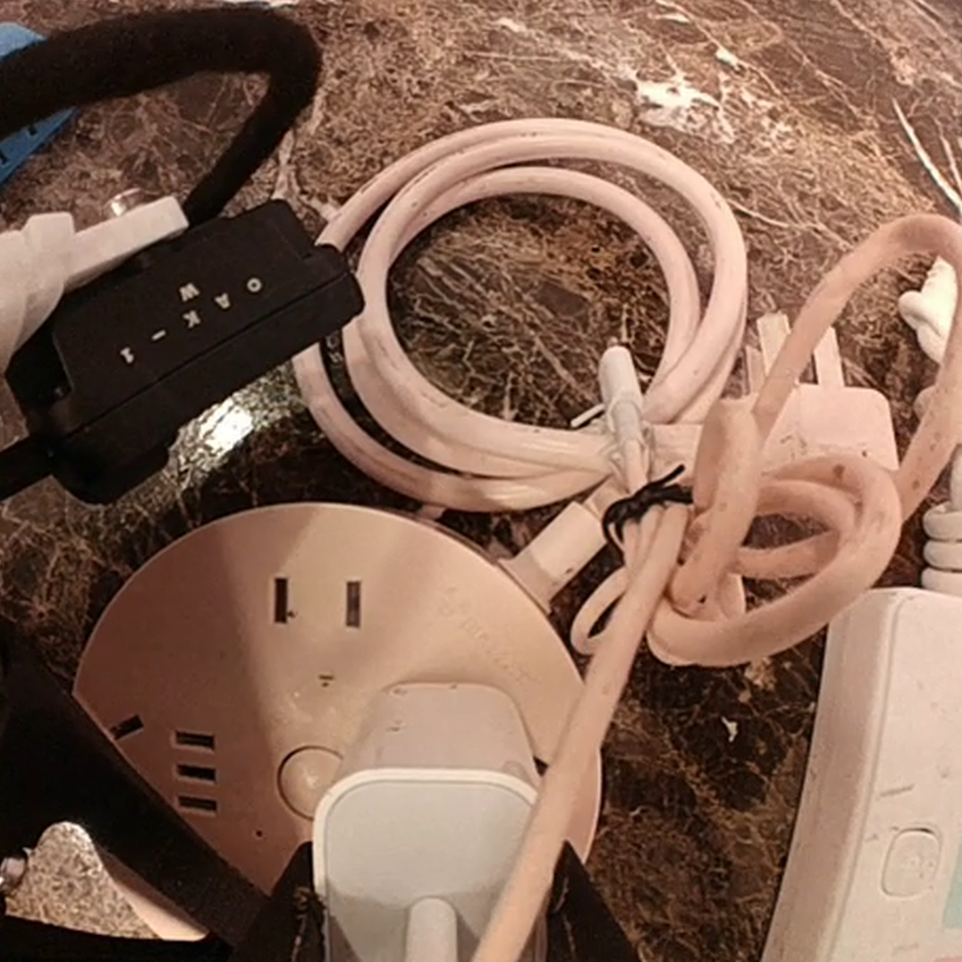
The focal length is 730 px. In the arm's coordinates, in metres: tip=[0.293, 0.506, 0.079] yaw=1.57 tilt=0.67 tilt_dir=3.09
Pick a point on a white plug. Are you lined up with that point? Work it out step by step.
White plug: pixel (428, 831)
Going straight down, the gripper lands at: (431, 872)
Gap right in the picture ≈ -0.001 m
Gap up in the picture ≈ 0.011 m
Picture right, in the arm's axes = (cos(yaw), sin(yaw)) = (cos(1.57), sin(1.57)) = (0.001, 1.000)
Picture up, in the arm's axes = (-sin(yaw), cos(yaw)) = (-1.000, 0.001)
Move = gap right × picture right + gap up × picture up = -0.001 × (0.001, 1.000) + 0.011 × (-1.000, 0.001) = (-0.011, -0.001) m
Target = tip + move = (0.293, 0.506) + (-0.011, -0.001) = (0.282, 0.505) m
Length of the move = √((-0.011)² + (-0.001)²) = 0.011 m
Lined up (within 0.02 m)? 0.011 < 0.02, so yes
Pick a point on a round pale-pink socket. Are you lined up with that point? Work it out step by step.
Round pale-pink socket: pixel (250, 652)
Going straight down, the gripper lands at: (431, 872)
Gap right in the picture ≈ -0.032 m
Gap up in the picture ≈ 0.033 m
Picture right, in the arm's axes = (cos(yaw), sin(yaw)) = (cos(1.57), sin(1.57)) = (0.001, 1.000)
Picture up, in the arm's axes = (-sin(yaw), cos(yaw)) = (-1.000, 0.001)
Move = gap right × picture right + gap up × picture up = -0.032 × (0.001, 1.000) + 0.033 × (-1.000, 0.001) = (-0.033, -0.032) m
Target = tip + move = (0.293, 0.506) + (-0.033, -0.032) = (0.260, 0.474) m
Length of the move = √((-0.033)² + (-0.032)²) = 0.046 m
Lined up (within 0.02 m)? 0.046 ≥ 0.02, so no
